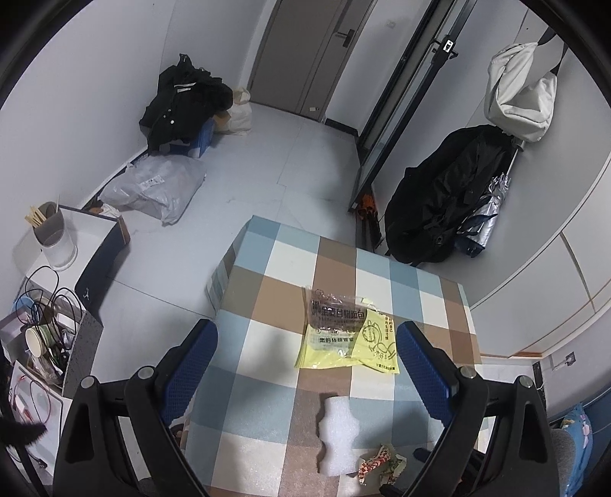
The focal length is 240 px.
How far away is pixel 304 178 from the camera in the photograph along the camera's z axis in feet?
4.141

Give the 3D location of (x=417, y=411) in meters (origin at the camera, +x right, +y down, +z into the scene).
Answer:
(0.144, 0.193, 0.231)

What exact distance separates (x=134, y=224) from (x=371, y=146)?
1.559m

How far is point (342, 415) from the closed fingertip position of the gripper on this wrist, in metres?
0.135

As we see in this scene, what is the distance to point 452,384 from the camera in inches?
2.37

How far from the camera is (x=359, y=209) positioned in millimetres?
1133

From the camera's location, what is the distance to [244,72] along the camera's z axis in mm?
1665

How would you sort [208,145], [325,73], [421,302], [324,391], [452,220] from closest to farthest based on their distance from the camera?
[324,391]
[421,302]
[452,220]
[208,145]
[325,73]

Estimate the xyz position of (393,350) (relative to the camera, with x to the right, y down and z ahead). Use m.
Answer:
(0.110, 0.112, 0.264)

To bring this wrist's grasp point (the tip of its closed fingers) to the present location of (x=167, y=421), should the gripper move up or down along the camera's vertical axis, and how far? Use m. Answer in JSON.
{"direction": "down", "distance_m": 0.017}

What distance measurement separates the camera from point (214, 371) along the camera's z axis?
0.197 m

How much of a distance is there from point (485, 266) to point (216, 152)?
1.324 meters

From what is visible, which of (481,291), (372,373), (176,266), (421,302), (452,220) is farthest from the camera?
(176,266)

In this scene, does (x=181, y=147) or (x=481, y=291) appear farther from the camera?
(x=181, y=147)

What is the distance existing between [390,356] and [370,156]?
130.8cm

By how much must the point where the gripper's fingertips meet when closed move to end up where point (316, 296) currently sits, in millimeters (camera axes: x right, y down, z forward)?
(14, 9, 148)

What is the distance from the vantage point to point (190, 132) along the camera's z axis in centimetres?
78.9

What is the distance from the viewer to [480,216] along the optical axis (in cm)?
41.0

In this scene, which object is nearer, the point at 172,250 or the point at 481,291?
the point at 481,291

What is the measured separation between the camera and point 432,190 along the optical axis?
0.478 metres

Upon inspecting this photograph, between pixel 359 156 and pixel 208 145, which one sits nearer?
pixel 208 145

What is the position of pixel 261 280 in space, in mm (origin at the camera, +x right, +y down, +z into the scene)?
(-53, 24, 278)

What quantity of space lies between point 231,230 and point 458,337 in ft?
2.613

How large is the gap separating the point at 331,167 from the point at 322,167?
7.6cm

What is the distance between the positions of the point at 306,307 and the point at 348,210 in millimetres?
957

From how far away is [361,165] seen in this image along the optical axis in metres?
1.528

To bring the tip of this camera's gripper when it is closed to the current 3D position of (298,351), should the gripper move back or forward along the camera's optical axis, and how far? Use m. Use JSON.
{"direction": "forward", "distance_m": 0.109}
